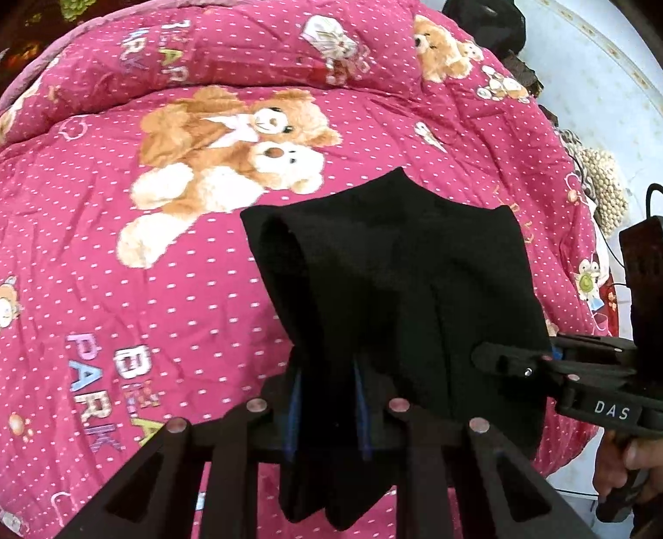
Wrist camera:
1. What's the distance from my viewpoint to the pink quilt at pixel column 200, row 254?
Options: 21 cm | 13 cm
21 cm
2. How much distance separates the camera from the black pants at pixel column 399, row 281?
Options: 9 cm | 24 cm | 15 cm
15 cm
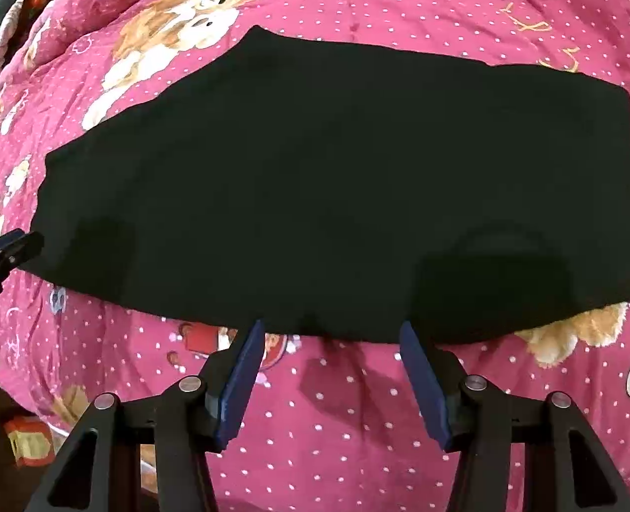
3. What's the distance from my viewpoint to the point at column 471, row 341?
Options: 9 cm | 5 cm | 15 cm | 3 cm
15 cm
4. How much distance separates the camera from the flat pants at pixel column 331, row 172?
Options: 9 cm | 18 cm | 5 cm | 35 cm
18 cm
